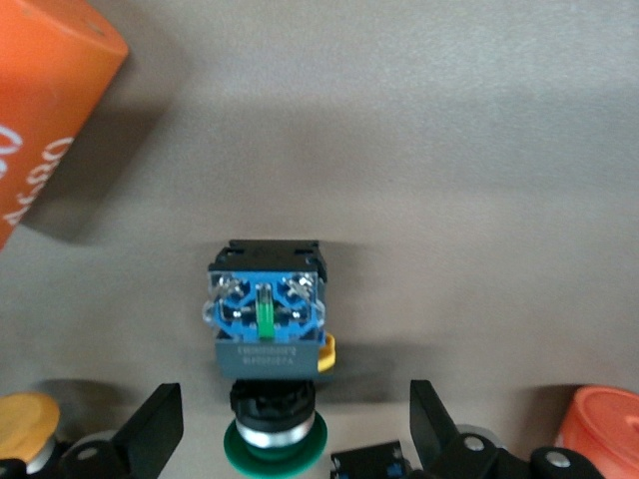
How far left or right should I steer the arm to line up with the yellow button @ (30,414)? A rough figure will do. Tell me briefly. Around 4 inches left.
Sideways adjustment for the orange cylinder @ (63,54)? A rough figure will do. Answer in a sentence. I'd say 2 inches left.
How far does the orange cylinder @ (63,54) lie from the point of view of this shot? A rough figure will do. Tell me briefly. 4 inches.
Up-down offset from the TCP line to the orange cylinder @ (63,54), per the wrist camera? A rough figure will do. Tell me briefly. Approximately 4 inches up.
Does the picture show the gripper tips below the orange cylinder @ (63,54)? Yes.
